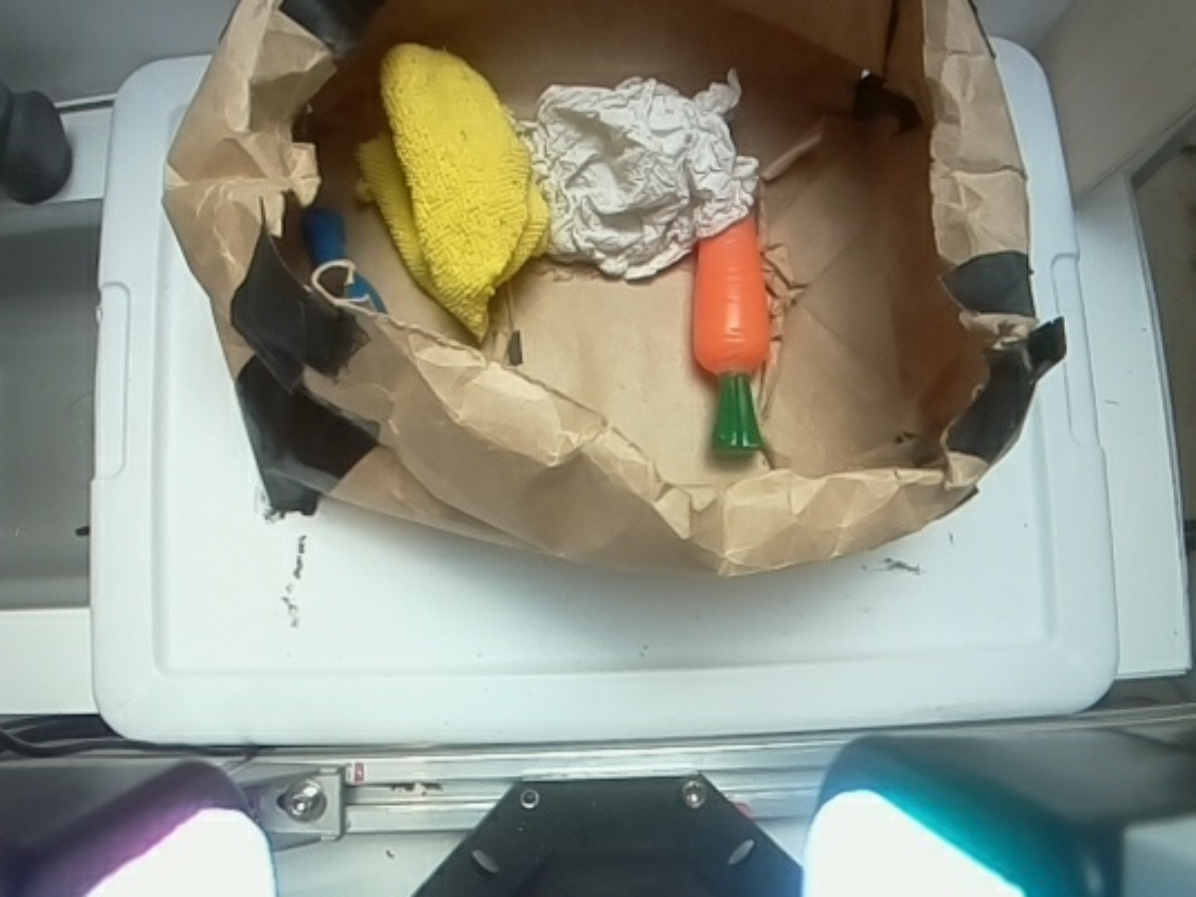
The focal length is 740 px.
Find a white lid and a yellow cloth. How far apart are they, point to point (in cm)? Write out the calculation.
White lid: pixel (574, 628), depth ≈ 27.7 cm
Yellow cloth: pixel (451, 184), depth ≈ 25.1 cm
Gap across the image ≈ 16.2 cm
Depth gap = 27.7 - 25.1 = 2.6 cm
Straight-line distance = √(gap across the image² + depth gap²) = √(16.2² + 2.6²) = 16.4 cm
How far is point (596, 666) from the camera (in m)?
0.277
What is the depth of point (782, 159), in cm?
28.0
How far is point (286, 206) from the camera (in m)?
0.213
